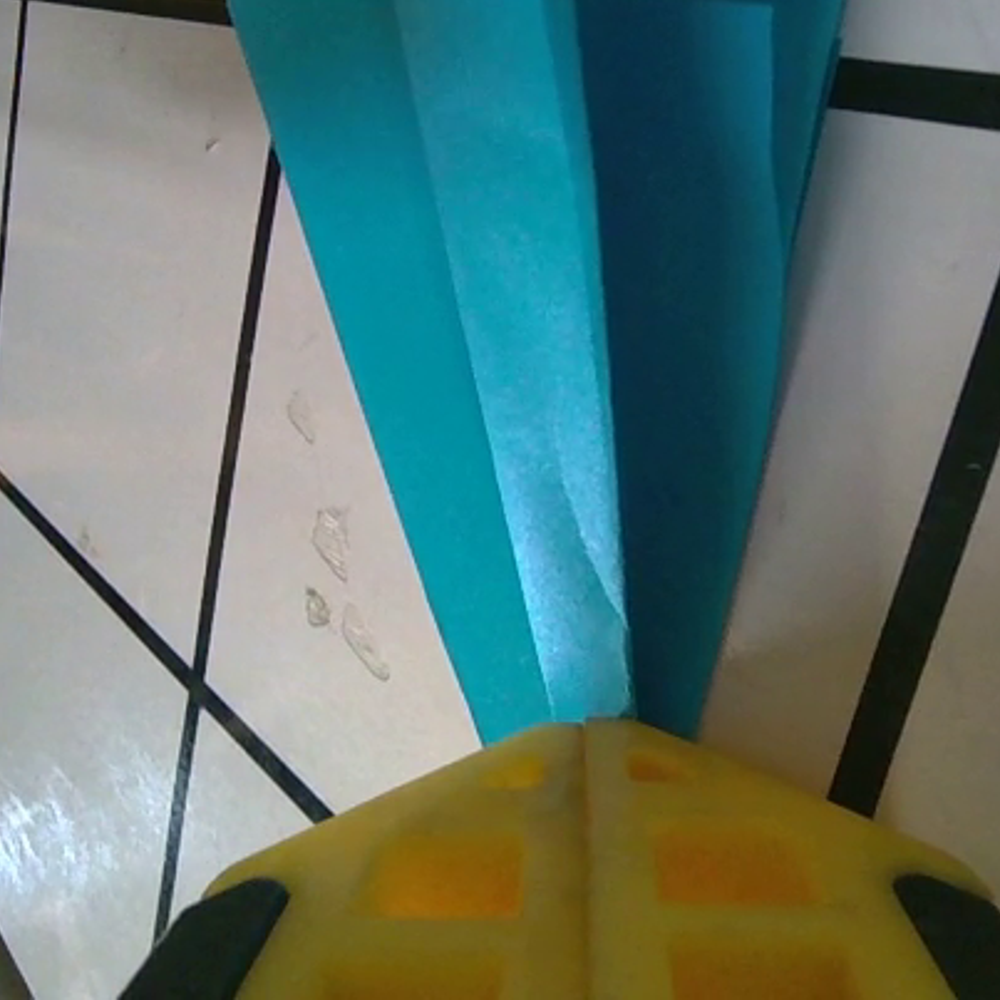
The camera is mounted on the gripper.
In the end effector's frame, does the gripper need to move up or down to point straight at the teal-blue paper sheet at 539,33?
up
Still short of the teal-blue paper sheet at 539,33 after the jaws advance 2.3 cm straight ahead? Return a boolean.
false
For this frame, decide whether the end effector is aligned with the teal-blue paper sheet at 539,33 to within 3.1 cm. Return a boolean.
false
